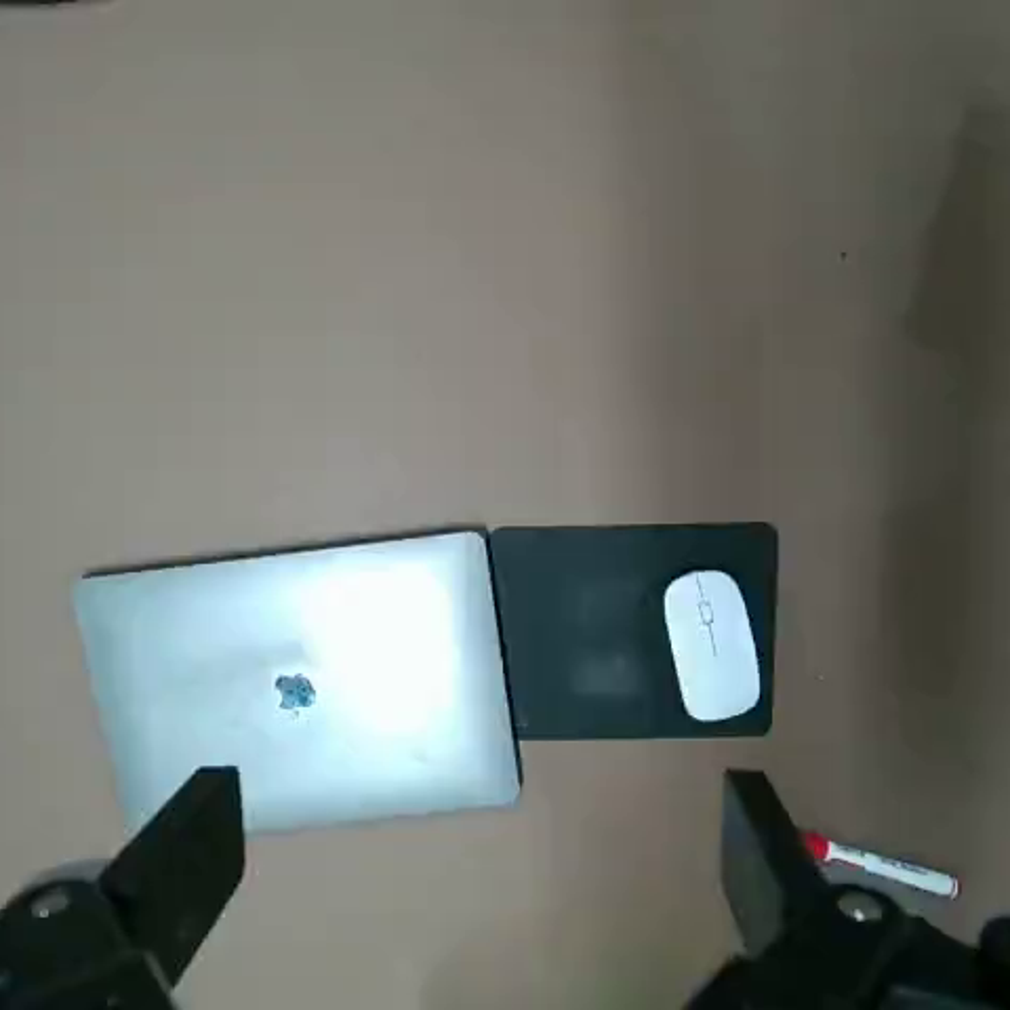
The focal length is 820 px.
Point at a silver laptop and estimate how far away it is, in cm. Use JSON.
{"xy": [339, 672], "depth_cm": 59.8}
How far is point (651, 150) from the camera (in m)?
0.546
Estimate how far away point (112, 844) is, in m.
0.635
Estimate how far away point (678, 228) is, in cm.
55.5
